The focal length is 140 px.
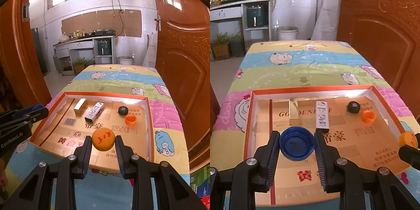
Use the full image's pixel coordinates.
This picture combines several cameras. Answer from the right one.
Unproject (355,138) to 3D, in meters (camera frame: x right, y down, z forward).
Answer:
(0.079, 0.064, 0.255)

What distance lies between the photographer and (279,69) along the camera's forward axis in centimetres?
41.8

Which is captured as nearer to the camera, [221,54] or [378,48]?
[378,48]

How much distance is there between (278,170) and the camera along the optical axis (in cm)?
19.0

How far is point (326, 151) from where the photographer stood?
8.9 cm

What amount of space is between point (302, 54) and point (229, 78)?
1.09 meters

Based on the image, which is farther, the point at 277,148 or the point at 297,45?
the point at 297,45

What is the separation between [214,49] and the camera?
1355 millimetres

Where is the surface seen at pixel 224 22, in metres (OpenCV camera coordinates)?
(-1.194, -1.128, 1.343)

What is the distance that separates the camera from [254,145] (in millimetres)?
219

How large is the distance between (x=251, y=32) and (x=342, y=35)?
1251mm

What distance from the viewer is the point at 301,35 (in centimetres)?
196.1

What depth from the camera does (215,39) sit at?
4.520 feet

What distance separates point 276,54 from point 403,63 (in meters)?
0.61

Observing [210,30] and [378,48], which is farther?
[210,30]

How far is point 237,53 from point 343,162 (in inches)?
75.90

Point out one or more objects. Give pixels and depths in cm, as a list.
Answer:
- orange cap (406,140): 13.4 cm
- shallow cardboard box lid (389,111): 29.1 cm
- blue bottle cap (297,144): 11.2 cm

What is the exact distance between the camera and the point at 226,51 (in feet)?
4.70
